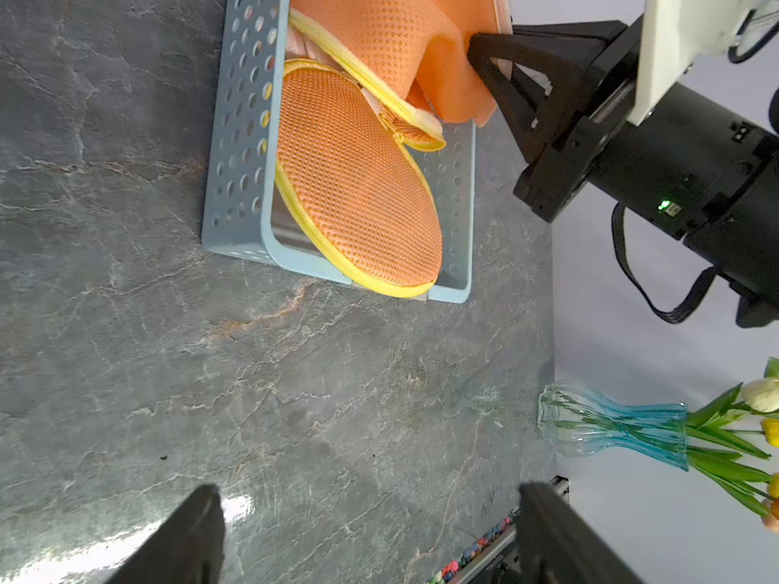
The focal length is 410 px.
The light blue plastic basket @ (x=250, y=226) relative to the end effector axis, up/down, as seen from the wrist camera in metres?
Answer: Up 0.014m
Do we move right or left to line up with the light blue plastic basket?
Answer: Left
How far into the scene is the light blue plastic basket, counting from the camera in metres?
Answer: 0.209m
